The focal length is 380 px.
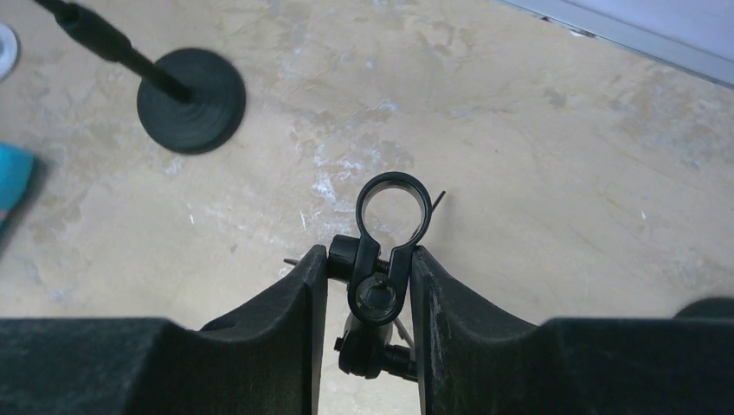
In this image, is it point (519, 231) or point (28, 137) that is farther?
point (28, 137)

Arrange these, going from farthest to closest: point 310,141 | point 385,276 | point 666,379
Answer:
1. point 310,141
2. point 385,276
3. point 666,379

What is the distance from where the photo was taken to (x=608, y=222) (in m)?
0.35

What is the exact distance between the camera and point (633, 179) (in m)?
0.35

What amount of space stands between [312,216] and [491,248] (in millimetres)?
172

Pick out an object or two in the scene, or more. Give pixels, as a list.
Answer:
- ring clip (394, 202)

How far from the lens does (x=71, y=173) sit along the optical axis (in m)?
0.39

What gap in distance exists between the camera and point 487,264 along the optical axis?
350mm

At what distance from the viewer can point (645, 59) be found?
35.7 cm

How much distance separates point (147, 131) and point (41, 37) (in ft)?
0.58

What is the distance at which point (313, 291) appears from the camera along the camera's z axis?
0.10m

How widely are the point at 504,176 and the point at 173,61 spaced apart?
1.135 ft

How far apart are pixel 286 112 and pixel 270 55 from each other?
2.52 inches

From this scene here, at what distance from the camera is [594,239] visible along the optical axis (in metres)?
0.34

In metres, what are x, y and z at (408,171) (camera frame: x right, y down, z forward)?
(0.034, -0.041, 0.363)

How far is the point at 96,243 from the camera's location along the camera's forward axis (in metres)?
0.38

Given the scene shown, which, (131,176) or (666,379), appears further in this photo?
(131,176)

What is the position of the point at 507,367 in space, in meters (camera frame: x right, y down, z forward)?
(0.017, 0.020, 0.049)
